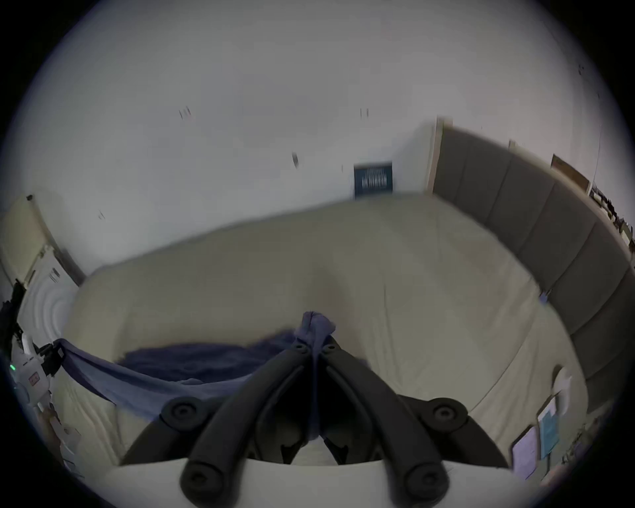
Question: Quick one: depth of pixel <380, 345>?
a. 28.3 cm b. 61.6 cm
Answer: a.

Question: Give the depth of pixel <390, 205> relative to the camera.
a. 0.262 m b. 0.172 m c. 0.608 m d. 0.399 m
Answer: c.

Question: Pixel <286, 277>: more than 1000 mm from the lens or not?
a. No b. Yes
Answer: a.

